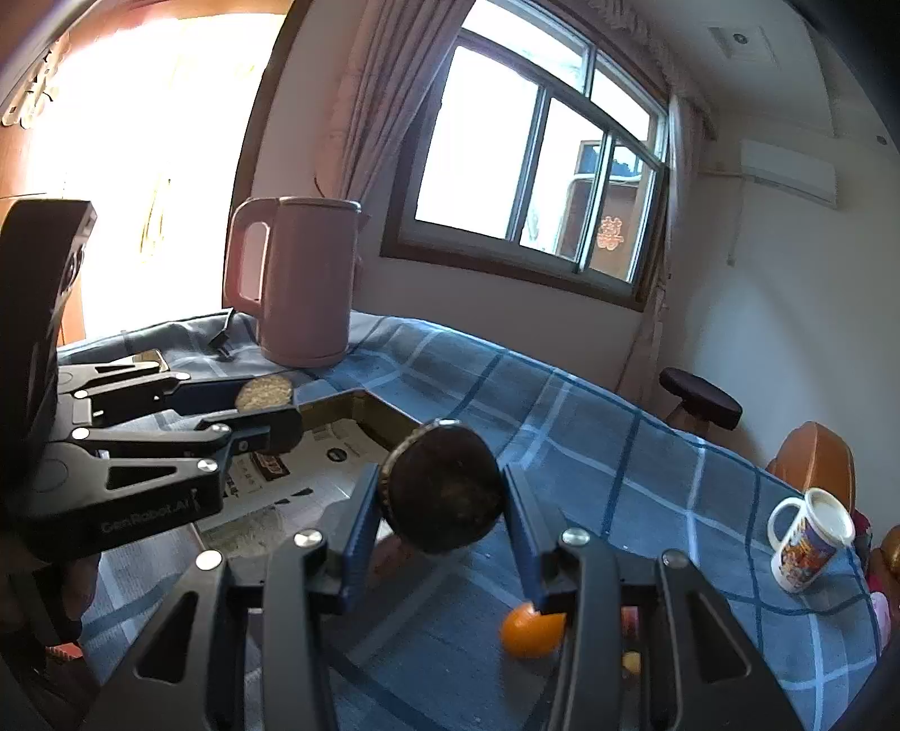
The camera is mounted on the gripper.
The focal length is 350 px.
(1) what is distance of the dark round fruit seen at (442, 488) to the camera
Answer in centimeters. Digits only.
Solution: 10.1
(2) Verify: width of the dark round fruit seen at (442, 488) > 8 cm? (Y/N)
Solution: N
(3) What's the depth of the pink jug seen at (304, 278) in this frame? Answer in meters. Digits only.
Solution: 0.407
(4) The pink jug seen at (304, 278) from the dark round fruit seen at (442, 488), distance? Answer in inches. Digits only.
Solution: 15.4
